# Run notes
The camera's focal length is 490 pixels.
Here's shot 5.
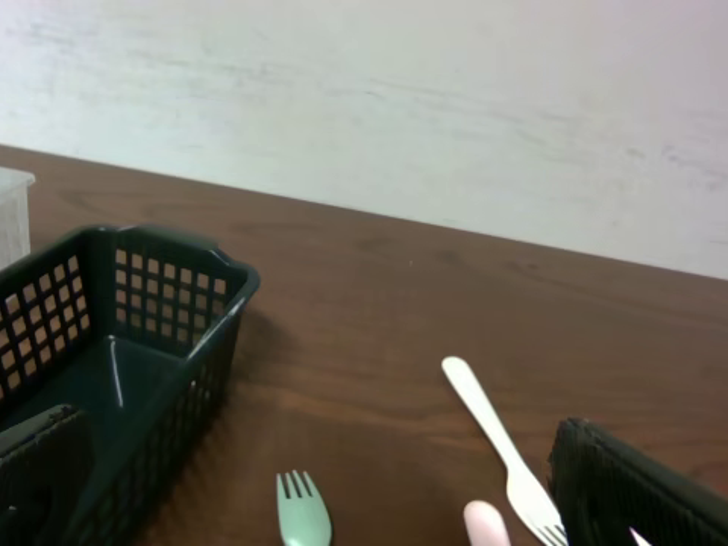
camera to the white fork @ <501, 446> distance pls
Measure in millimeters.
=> 324 mm
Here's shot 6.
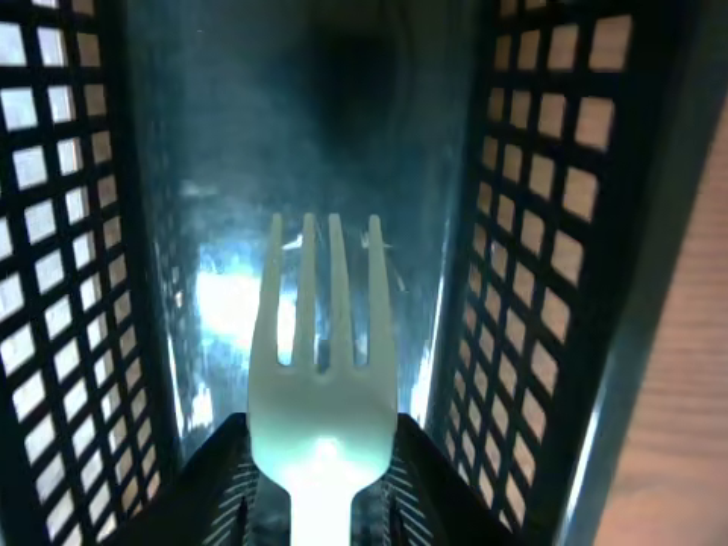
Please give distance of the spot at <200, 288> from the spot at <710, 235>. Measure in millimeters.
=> 169 mm
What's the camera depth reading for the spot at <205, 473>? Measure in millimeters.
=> 71 mm
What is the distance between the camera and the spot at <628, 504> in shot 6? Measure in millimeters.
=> 213 mm
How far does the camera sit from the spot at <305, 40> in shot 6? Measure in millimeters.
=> 138 mm
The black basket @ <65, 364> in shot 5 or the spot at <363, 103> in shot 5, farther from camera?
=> the spot at <363, 103> in shot 5
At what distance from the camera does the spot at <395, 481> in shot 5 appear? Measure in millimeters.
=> 288 mm
